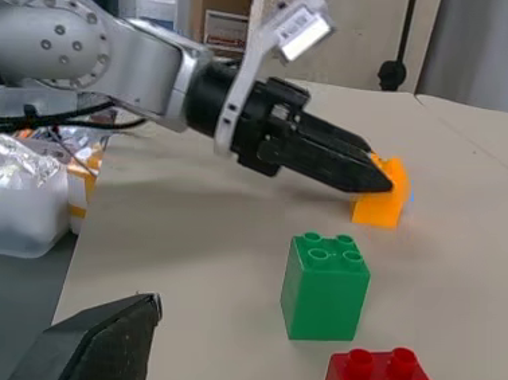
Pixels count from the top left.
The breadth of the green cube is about 0.040 m.
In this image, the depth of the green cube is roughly 0.233 m.
